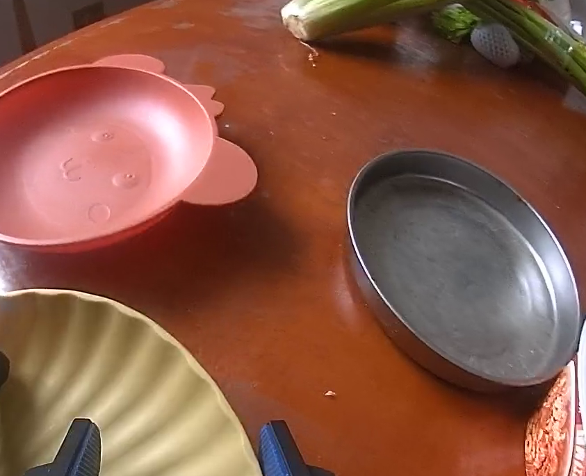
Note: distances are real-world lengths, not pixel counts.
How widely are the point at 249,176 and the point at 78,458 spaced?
0.137m

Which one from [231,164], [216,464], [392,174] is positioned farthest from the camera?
[392,174]

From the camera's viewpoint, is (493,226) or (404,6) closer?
(493,226)

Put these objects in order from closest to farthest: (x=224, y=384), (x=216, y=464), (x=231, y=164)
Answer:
(x=216, y=464), (x=224, y=384), (x=231, y=164)

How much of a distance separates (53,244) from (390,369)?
0.143 m

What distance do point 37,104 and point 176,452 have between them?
0.220m

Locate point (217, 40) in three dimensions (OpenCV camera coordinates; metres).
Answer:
(-0.056, -0.176, 0.348)

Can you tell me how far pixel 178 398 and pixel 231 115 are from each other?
0.195 metres

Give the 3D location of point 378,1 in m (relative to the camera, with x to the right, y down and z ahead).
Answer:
(0.090, -0.217, 0.349)

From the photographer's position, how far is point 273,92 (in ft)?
0.972

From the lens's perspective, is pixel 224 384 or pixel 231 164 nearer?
pixel 224 384

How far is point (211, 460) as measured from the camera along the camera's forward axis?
111 millimetres

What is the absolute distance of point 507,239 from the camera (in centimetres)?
23.6

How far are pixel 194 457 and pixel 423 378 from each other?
4.07 inches

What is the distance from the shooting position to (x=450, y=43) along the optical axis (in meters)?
0.474

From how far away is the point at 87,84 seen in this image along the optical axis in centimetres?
23.7

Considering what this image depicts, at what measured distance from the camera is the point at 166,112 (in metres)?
0.231

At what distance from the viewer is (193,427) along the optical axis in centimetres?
11.7

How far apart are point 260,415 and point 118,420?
0.169 feet

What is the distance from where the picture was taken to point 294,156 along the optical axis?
24.9 cm

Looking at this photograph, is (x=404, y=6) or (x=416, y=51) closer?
(x=404, y=6)

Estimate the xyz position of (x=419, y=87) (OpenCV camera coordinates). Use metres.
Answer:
(0.116, -0.134, 0.354)

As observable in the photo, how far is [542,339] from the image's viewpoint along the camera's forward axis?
19.5 cm
